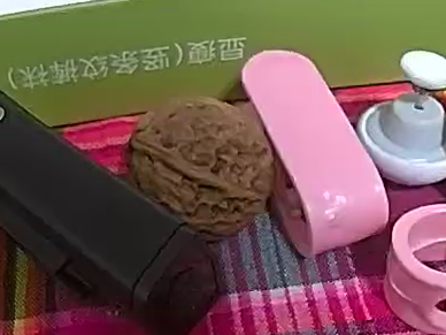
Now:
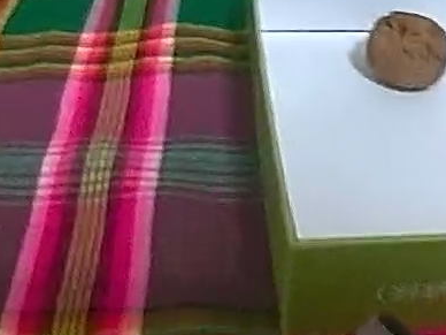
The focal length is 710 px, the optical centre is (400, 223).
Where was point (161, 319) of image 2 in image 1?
out of view
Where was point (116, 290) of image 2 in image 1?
out of view
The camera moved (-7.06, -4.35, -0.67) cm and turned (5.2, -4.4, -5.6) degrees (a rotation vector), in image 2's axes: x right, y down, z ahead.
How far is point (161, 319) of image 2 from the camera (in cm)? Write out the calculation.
Same point in image 1: out of view, so can't triangulate
Depth by eye ≈ 16.8 cm
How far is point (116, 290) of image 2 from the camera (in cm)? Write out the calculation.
Same point in image 1: out of view, so can't triangulate
Depth by eye ≈ 17.2 cm
